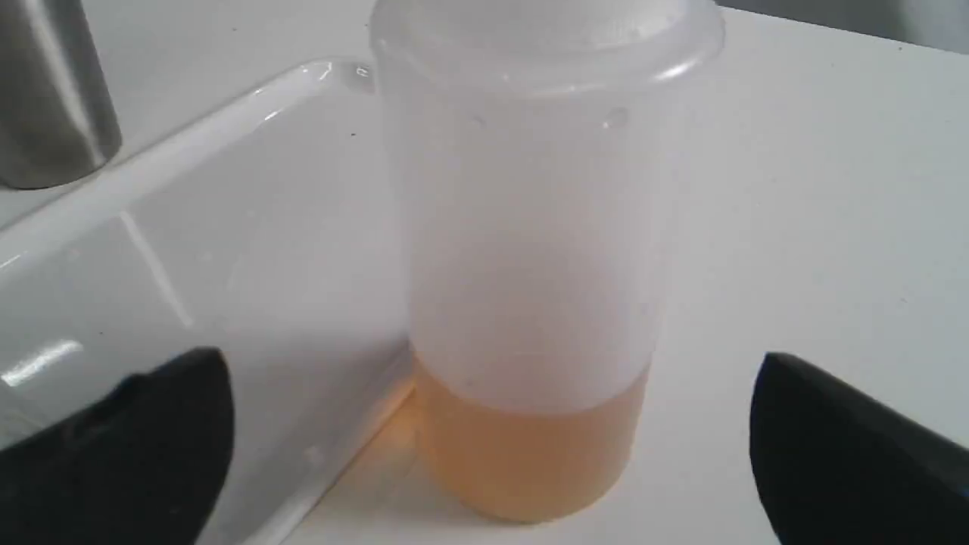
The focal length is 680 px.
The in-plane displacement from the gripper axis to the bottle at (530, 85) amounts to 5 mm to the right and 54 mm up.
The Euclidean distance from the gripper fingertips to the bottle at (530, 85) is 56 mm.
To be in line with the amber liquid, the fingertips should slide 10 mm to the right.
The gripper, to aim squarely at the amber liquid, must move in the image down.
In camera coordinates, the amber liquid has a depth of 190 mm.
